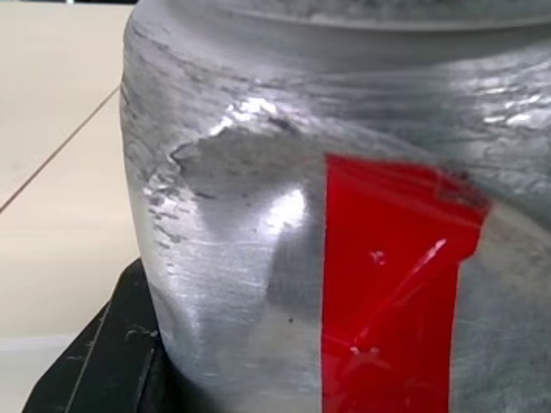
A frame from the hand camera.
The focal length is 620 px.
- How far away does the surface at (x=209, y=162) sit from the point where this was shot? Tell me briefly.
- Somewhere near 5.6 cm.
- How far does the surface at (x=361, y=377) lie from the point of view of this shot? Answer in a sentence.
- It's about 5.7 cm away.
- The surface at (x=184, y=376) is less than 4 cm from camera, true?
- nope
- Depth reading at the surface at (x=77, y=137)? Answer in a sentence.
- I'd say 40.3 cm.
- Compute the depth of the surface at (x=179, y=198) in camera coordinates. Tell me briefly.
- Looks like 5.7 cm.
- What distance is the surface at (x=276, y=91) from the camera at? Answer in a sentence.
- The camera is 5.4 cm from the surface at (x=276, y=91).
- The surface at (x=192, y=393) — depth? Answer in a sentence.
- It's about 6.6 cm away.
